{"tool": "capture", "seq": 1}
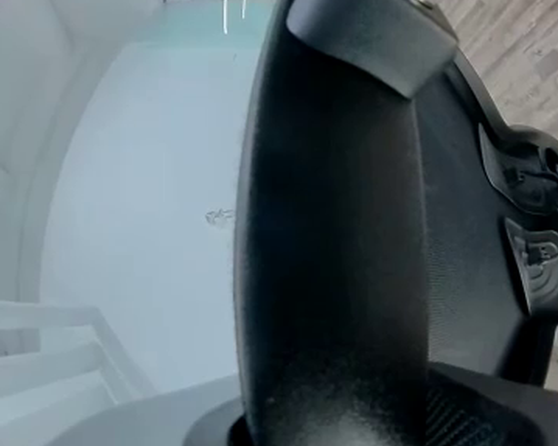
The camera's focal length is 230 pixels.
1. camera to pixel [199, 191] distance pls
about 130.2 centimeters
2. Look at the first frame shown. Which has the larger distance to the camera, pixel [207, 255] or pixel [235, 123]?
pixel [235, 123]
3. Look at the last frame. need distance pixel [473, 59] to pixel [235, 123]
about 143.6 centimeters
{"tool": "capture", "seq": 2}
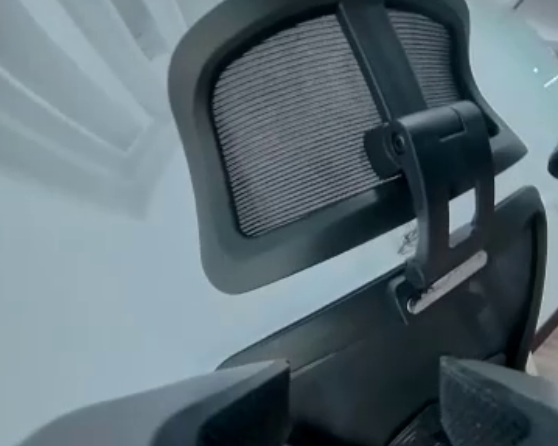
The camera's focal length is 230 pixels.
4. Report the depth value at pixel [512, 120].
about 90.1 centimeters
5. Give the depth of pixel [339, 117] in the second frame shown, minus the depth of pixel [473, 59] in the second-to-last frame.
-73.0 centimeters
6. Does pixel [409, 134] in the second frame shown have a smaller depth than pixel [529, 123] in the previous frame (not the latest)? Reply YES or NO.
YES
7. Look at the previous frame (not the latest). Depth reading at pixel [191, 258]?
about 119.2 centimeters
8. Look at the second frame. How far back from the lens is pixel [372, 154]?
about 14.5 centimeters
